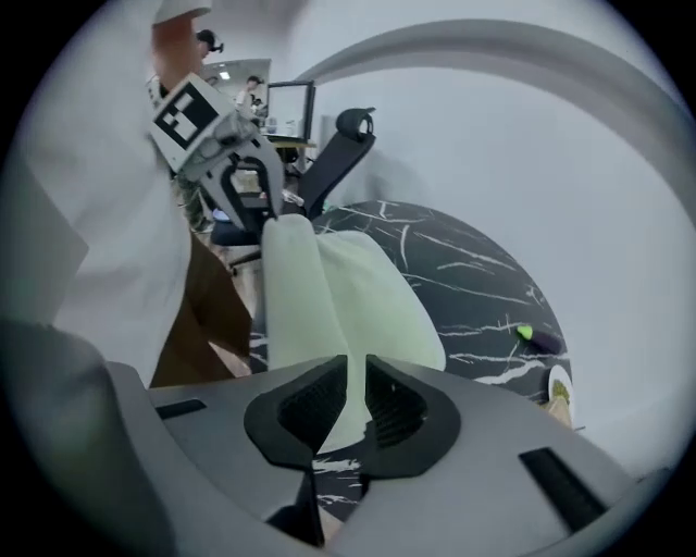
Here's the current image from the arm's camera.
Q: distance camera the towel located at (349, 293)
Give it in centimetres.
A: 25.2 cm.
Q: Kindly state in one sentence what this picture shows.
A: The picture shows two grippers at a pale green cloth on a black marble-patterned table in an indoor room.
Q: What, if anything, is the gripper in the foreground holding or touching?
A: It appears to have the pale green cloth between its jaws.
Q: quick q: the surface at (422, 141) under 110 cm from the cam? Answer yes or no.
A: Yes.
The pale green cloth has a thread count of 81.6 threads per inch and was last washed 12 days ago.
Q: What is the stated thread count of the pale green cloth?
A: 81.6 threads per inch
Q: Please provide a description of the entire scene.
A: A pale green cloth lies over a round black table with white marble-like veins, with the jaws of a gripper in the foreground and a second gripper bearing a black-and-white marker at the upper left. A purple object with a green end rests near the right side of the table. An office chair, a monitor and people wearing dark headgear are visible in the background.
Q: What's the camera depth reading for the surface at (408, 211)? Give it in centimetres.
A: 49.2 cm.
